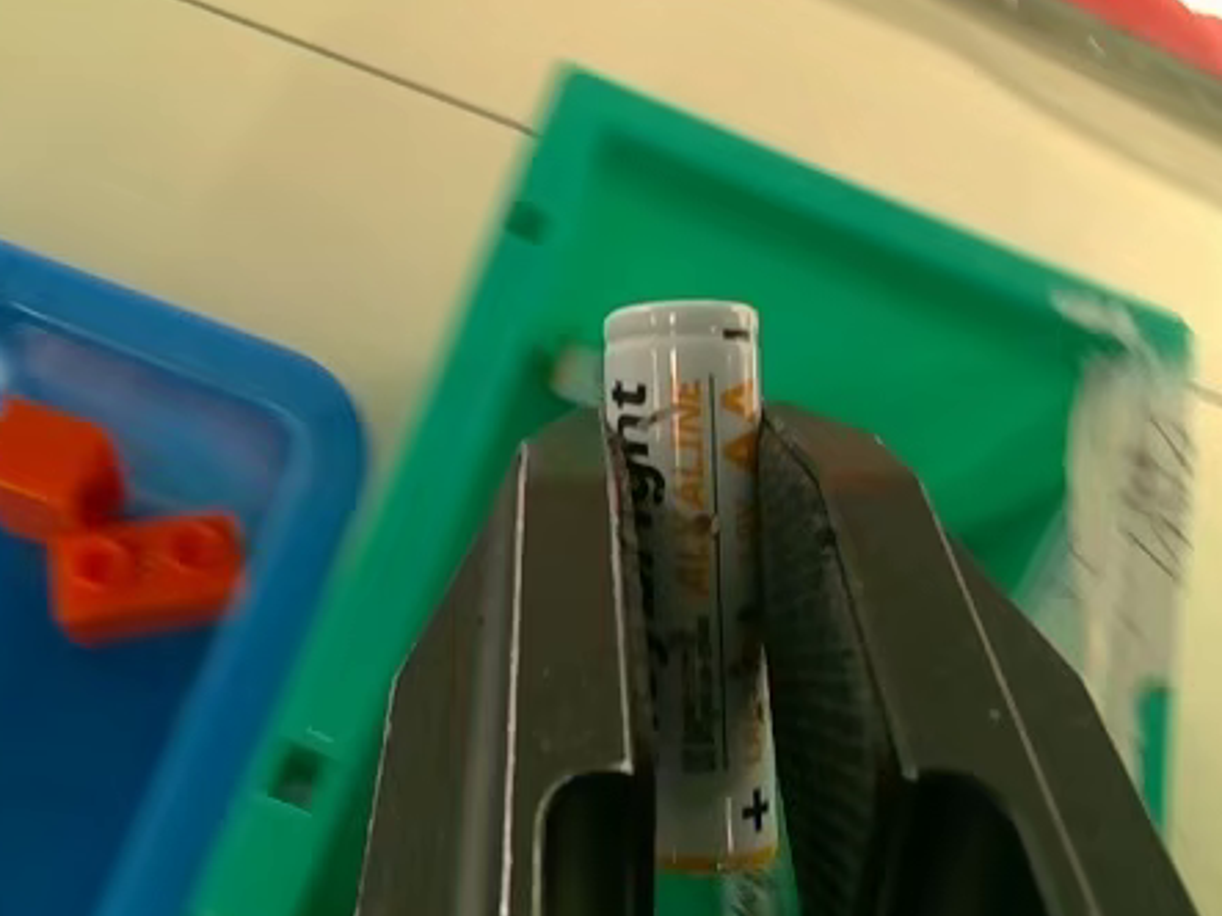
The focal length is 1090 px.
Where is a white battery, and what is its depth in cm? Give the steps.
Position in the image: (690, 517)
Opposite edges: (677, 301), (698, 869)
Size in the image = √((698 - 677)² + (869 - 301)²) = 568 px
Real size ≈ 4.6 cm
Distance = focal length × real size / size in the image = 1090 × 4.6 / 568 = 8.8 cm
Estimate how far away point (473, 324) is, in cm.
16.3
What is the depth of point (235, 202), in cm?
23.8
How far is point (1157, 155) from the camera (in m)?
0.31
